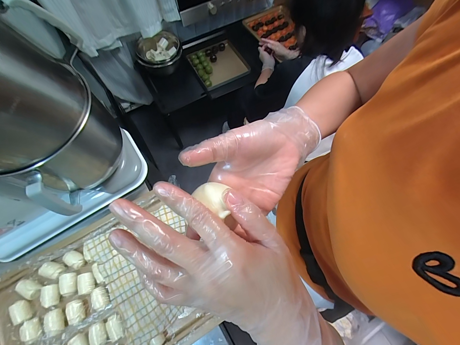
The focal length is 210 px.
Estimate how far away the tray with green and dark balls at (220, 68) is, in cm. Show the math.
Opposite edges: (196, 73), (240, 54)
Physical size ≈ 28.3 cm
Size in the image = √((240 − 196)² + (73 − 54)²) = 48 px
Distance from the camera = focal length × physical size ÷ size in the image = 210 × 28.3 ÷ 48 = 123.8 cm
